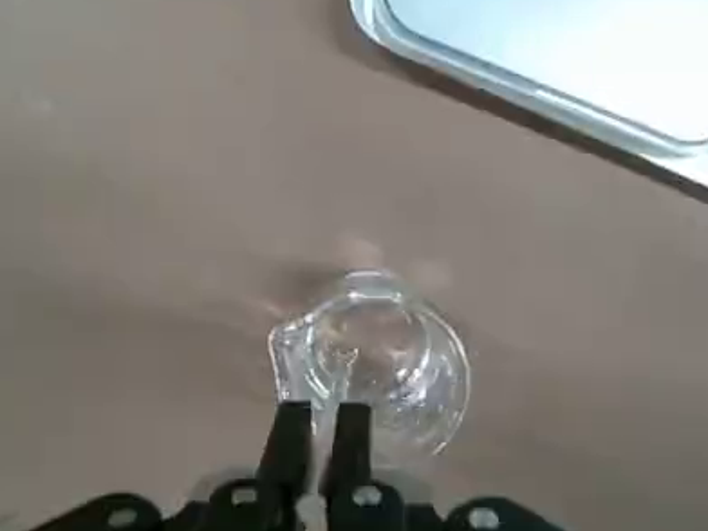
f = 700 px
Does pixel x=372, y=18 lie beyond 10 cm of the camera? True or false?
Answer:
true
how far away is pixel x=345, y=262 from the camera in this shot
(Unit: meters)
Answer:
0.285 m
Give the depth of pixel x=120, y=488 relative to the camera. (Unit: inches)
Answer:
11.6 in
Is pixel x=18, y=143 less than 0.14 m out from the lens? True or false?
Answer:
false
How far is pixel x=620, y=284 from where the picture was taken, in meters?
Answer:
0.288 m
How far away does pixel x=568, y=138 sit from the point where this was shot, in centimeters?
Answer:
28.0 cm
